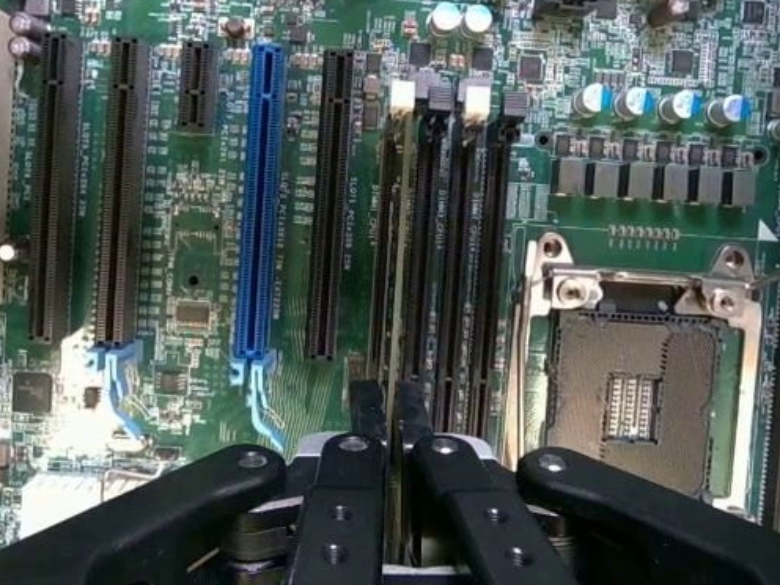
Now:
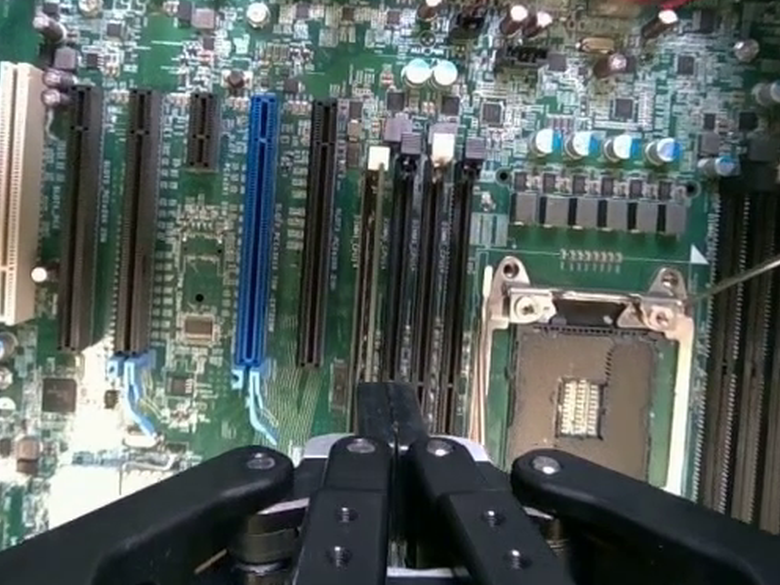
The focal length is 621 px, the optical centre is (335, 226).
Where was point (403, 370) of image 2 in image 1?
[428, 363]
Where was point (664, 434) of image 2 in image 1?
[727, 437]
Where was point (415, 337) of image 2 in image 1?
[443, 325]
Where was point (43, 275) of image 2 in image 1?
[11, 254]
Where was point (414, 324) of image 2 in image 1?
[441, 311]
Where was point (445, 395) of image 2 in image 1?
[477, 392]
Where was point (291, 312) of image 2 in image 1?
[300, 296]
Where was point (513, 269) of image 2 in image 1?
[554, 247]
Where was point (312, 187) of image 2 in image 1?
[323, 152]
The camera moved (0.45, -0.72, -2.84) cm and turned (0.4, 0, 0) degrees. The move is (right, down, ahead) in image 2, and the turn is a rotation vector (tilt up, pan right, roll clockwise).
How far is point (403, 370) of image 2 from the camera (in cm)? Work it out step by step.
In image 1: (428, 363)
Lens distortion: small
Corrected for the turn = (428, 363) rotated by (-0.4, 0, 0) degrees = (428, 368)
Parallax in x = 428 − 403 = 25 px
Pixels from centre = 428 − 335 = 93 px
Depth = (focal length × move right − pixels from centre × move ahead) ÷ parallax = (621 × 0.45 − 93 × (-2.84)) ÷ 25 = (279.45 − (-264.12)) ÷ 25 = 543.57 ÷ 25 = 21.7 cm
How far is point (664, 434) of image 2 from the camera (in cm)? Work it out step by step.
In image 1: (727, 437)
Lens distortion: small
Corrected for the turn = (727, 437) rotated by (-0.4, 0, 0) degrees = (728, 442)
Parallax in x = 728 − 664 = 64 px
Pixels from centre = 728 − 335 = 393 px
Depth = (focal length × move right − pixels from centre × move ahead) ÷ parallax = (621 × 0.45 − 393 × (-2.84)) ÷ 64 = (279.45 − (-1116.12)) ÷ 64 = 1395.57 ÷ 64 = 21.8 cm
